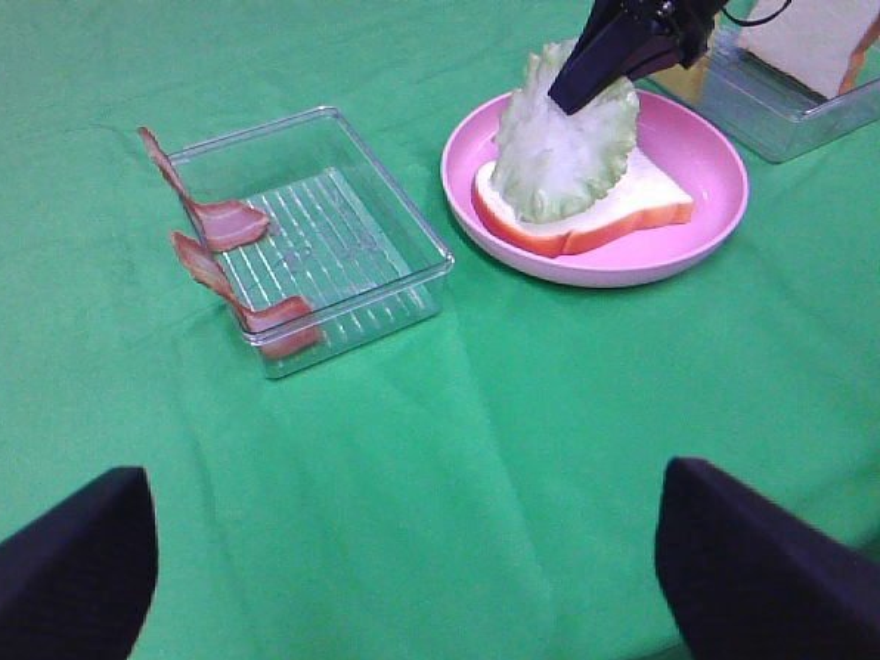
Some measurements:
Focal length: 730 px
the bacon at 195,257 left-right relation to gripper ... Left
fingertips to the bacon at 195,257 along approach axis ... 283 mm
